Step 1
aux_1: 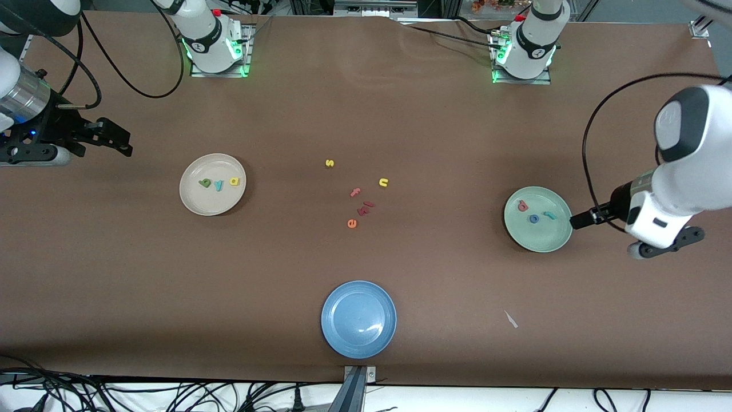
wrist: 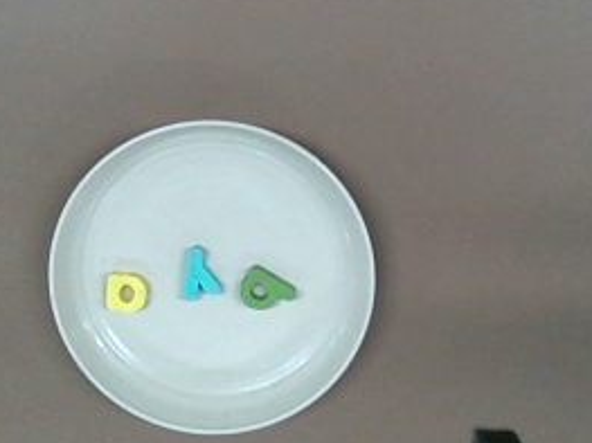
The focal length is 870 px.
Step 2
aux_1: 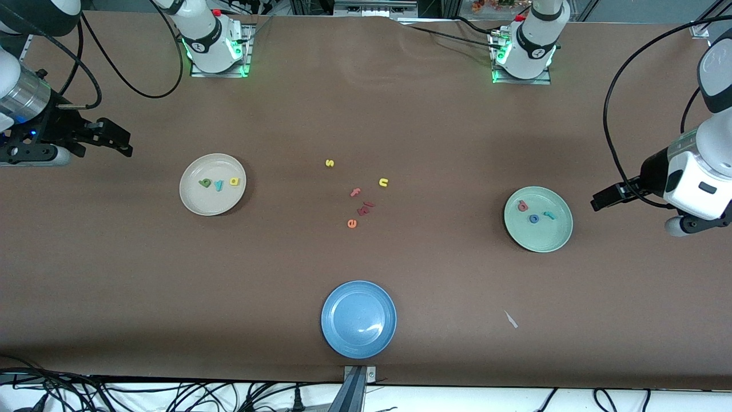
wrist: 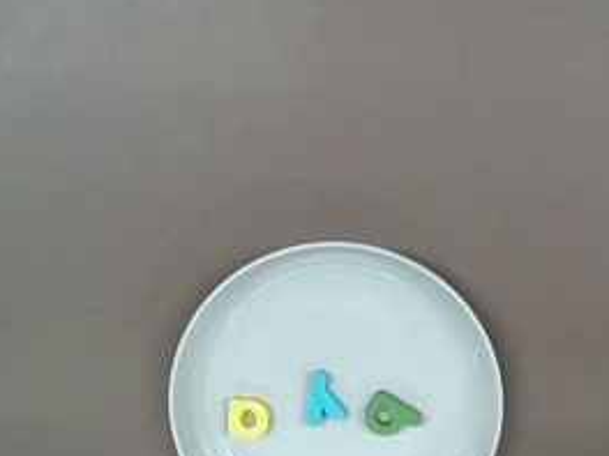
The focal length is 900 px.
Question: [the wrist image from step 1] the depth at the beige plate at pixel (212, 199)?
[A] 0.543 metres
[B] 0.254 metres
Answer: A

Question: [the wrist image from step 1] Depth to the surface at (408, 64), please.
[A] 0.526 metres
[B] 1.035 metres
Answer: A

